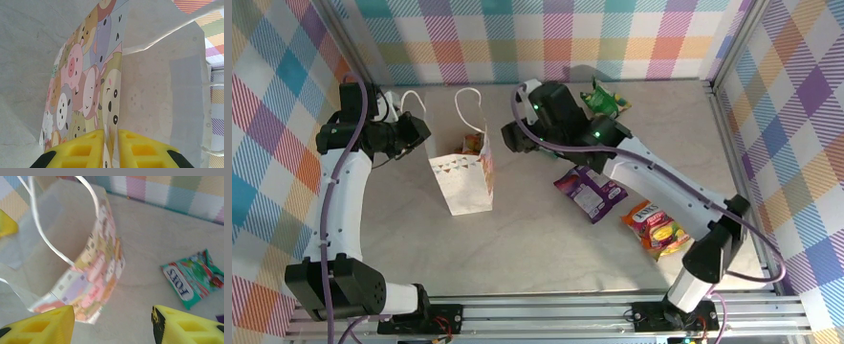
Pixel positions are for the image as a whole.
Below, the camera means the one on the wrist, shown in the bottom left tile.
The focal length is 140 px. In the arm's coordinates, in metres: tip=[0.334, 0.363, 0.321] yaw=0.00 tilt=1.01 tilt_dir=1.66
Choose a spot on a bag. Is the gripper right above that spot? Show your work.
Bag: at (91, 277)
Going straight down, the gripper lands at: (130, 334)
Gap right in the picture ≈ -0.047 m
Gap up in the picture ≈ 0.070 m
Picture right, in the arm's axes = (cos(yaw), sin(yaw)) = (cos(0.00), sin(0.00)) = (1.000, 0.000)
Picture up, in the arm's axes = (-sin(yaw), cos(yaw)) = (0.000, 1.000)
Move = gap right * picture right + gap up * picture up = -0.047 * (1.000, 0.000) + 0.070 * (0.000, 1.000) = (-0.047, 0.070) m
Goal = tip + move = (0.334, 0.363) + (-0.047, 0.070) = (0.287, 0.433) m
Distance to move = sqrt((-0.047)^2 + 0.070^2) = 0.084 m
Lined up (within 0.02 m)? 0.084 >= 0.02, so no
